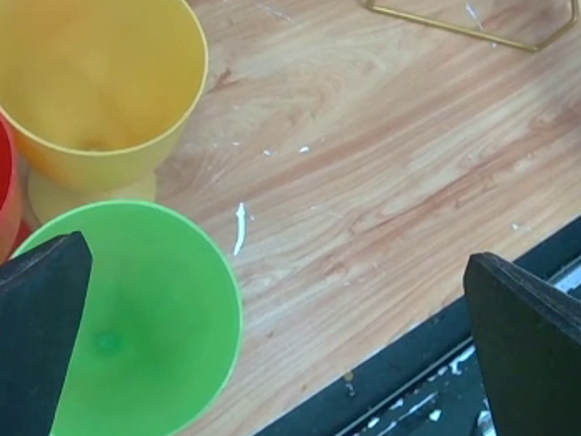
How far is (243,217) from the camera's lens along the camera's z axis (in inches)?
16.22

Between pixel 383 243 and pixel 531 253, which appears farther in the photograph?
pixel 531 253

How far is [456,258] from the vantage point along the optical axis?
0.450m

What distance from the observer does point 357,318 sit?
0.418 metres

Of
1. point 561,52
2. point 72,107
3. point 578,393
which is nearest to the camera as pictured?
point 578,393

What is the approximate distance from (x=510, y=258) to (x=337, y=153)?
144 millimetres

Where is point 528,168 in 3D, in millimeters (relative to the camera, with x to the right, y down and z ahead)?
(178, -37, 487)

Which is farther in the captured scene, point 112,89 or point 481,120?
point 481,120

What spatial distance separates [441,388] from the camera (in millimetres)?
425

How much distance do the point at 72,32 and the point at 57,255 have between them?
184 millimetres

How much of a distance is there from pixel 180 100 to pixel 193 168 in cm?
13.7

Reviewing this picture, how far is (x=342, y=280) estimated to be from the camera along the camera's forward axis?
1.383 feet

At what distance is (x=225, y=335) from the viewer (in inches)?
9.37

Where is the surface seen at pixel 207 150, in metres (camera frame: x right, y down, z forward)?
(-0.053, -0.043, 0.415)

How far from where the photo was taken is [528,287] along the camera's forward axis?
0.119m

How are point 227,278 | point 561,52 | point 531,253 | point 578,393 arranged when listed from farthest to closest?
point 561,52 → point 531,253 → point 227,278 → point 578,393

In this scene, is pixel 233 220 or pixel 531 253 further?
pixel 531 253

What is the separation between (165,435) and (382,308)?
0.236 metres

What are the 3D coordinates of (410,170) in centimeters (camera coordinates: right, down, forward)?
(8.4, -3.4, 45.6)

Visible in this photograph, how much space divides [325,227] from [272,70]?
0.373ft

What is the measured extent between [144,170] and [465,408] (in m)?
0.276

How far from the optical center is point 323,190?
1.421 ft

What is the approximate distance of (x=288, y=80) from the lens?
445 mm
